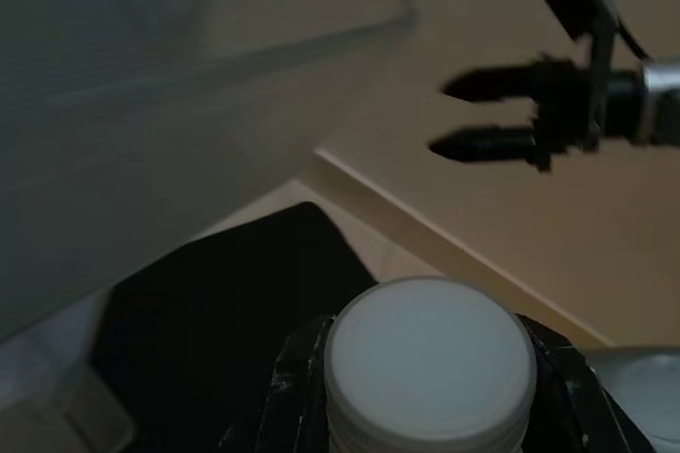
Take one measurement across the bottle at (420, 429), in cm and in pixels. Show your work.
Actual span: about 3.1 cm
Endpoints: (330, 427), (524, 432)
Span in the image = sqrt((524 - 330)^2 + (432 - 427)^2) = 194 px
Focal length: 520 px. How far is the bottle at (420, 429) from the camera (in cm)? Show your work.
Distance from the camera = focal length * actual span / span in the image = 520 * 3.1 / 194 = 8.3 cm
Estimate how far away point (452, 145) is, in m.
0.410
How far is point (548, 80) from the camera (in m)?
0.384
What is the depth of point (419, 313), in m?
0.090
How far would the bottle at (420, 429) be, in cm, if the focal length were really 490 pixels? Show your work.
Distance from the camera = focal length * actual span / span in the image = 490 * 3.1 / 194 = 7.8 cm
